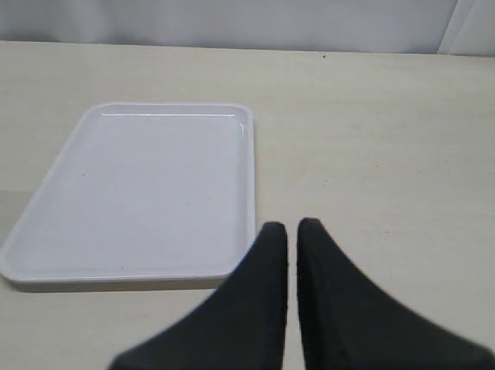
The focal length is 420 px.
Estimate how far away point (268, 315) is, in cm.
6.9
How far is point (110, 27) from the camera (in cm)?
70.6
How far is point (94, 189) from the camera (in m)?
0.410
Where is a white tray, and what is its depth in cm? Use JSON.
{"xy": [144, 197], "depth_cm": 40.5}
